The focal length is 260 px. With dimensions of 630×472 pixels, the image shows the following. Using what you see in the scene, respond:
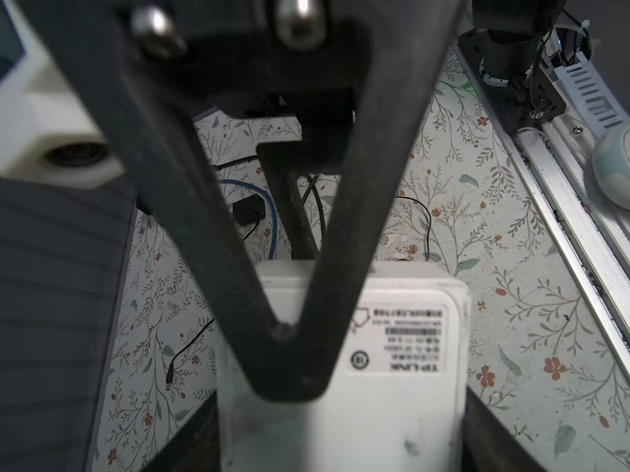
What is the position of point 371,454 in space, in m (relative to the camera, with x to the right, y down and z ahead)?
(0.016, 0.059, 0.075)

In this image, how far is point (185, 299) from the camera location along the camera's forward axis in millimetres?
483

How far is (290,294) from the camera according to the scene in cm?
7.1

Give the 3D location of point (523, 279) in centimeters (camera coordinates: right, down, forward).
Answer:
(23.5, 4.6, 27.7)

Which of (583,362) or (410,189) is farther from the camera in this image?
(410,189)

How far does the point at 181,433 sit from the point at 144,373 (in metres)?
0.484

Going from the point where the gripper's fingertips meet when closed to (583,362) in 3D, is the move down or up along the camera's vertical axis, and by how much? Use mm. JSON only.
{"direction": "down", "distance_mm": 64}

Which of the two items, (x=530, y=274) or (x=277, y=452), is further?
(x=530, y=274)

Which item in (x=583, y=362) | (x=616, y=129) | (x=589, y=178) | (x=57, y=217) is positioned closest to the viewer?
(x=583, y=362)

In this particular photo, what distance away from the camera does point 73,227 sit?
21.99 inches

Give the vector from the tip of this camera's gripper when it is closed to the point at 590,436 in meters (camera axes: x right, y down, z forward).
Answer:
(0.241, 0.119, 0.123)

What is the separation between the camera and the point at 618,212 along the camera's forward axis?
257 millimetres

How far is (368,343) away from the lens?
0.233 feet

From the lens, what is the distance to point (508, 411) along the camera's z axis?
0.247m

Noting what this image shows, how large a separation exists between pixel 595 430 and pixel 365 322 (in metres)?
0.316

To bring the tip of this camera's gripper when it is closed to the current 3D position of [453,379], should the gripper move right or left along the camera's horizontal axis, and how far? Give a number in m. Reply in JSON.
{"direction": "right", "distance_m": 0.030}

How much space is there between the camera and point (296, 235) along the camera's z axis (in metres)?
0.127

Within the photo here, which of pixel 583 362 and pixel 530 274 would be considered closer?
pixel 583 362

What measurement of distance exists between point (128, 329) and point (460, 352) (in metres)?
0.598

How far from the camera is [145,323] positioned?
0.503m

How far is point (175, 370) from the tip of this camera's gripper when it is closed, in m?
0.440

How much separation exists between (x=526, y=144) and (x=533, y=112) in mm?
40

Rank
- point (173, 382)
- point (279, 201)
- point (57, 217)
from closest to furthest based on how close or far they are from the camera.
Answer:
point (279, 201) < point (173, 382) < point (57, 217)

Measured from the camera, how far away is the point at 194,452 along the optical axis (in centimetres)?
7.7

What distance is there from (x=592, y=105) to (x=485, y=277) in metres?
0.249

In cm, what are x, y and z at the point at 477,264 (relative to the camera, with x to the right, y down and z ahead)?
(19.6, 3.2, 30.3)

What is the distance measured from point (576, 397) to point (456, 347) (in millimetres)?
288
